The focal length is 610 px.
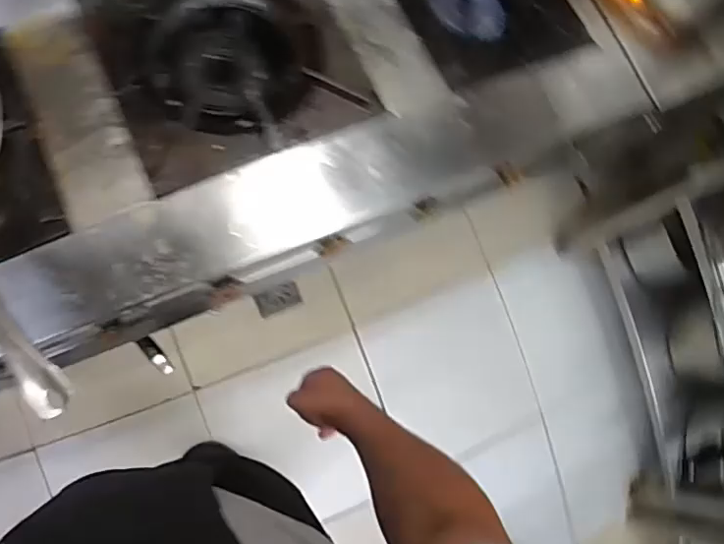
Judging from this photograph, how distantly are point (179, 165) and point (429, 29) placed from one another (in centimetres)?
42.1

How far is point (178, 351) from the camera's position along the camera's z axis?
4.377 feet

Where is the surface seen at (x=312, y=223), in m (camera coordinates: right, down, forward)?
(-0.057, -0.056, 0.703)

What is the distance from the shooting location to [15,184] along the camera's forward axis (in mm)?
597

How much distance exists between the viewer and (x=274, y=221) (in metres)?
0.685

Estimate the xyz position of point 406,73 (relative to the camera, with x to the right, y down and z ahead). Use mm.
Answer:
(69, -246, 743)

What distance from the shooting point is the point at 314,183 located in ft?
2.300

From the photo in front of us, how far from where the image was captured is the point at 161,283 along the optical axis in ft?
2.083

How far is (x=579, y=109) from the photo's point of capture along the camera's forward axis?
35.77 inches

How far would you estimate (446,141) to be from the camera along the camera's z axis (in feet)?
2.567

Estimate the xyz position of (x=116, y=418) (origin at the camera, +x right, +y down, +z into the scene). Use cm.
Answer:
(-55.7, 34.5, 129.2)

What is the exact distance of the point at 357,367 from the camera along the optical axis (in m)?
1.445

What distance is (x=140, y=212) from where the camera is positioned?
627 mm
